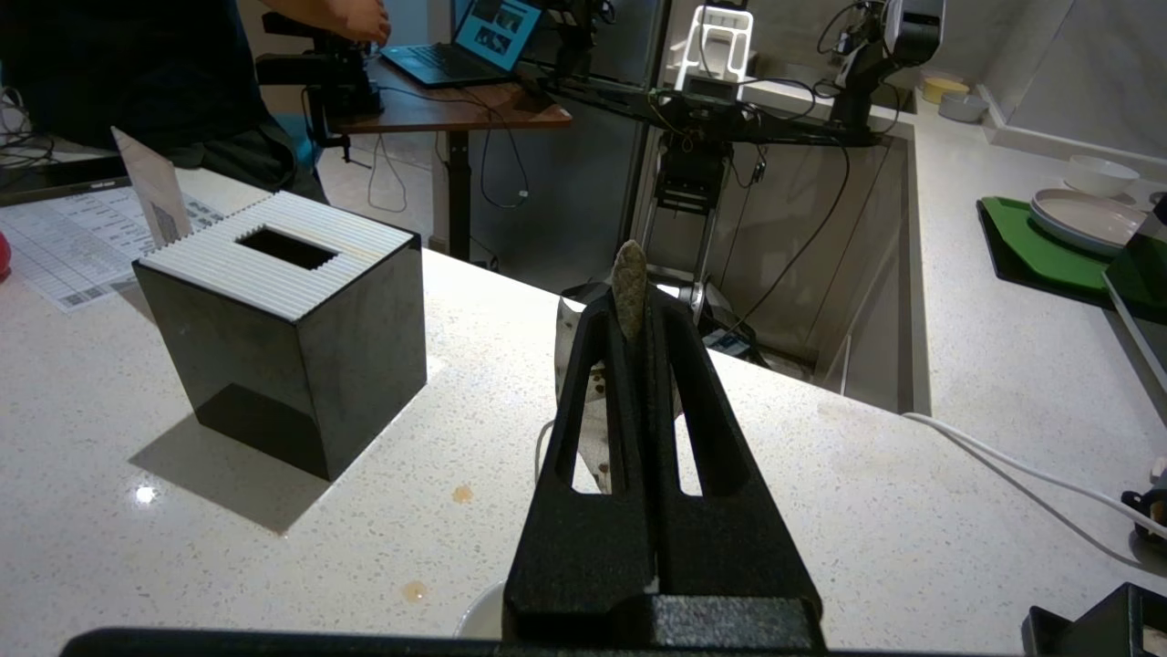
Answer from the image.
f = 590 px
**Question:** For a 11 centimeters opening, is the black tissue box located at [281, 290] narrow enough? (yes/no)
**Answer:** no

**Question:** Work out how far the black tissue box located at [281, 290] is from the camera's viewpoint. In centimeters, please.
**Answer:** 37.7

